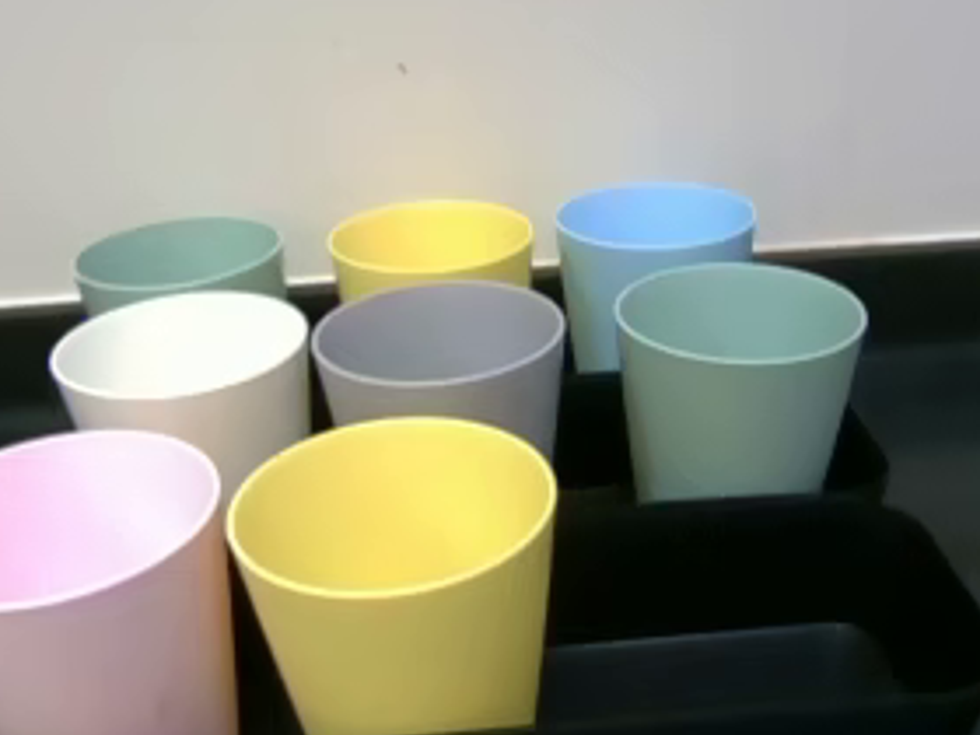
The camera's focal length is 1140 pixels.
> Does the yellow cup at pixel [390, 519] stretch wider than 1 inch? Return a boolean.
true
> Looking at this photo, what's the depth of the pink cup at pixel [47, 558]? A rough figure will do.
11 inches
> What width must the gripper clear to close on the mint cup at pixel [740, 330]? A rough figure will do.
3 inches
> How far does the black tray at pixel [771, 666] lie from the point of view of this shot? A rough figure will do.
13 inches
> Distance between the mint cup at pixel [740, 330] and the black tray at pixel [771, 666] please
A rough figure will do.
4 inches
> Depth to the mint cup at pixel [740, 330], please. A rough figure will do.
15 inches
